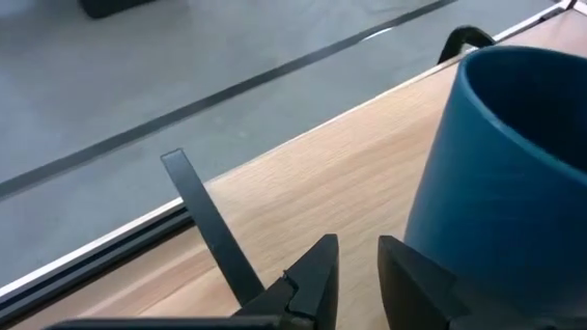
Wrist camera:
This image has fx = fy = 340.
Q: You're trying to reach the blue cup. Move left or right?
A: right
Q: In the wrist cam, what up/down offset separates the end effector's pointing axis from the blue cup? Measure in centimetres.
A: up: 3 centimetres
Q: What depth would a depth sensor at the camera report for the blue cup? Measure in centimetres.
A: approx. 7 centimetres
